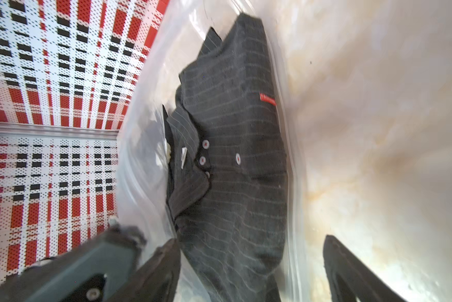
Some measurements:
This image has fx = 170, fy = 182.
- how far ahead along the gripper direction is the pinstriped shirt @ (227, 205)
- 9.6 centimeters
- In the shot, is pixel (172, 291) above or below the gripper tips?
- Below
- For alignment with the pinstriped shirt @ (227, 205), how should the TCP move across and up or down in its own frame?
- Left by 2.6 centimeters, down by 5.5 centimeters
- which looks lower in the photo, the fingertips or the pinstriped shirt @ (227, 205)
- The fingertips
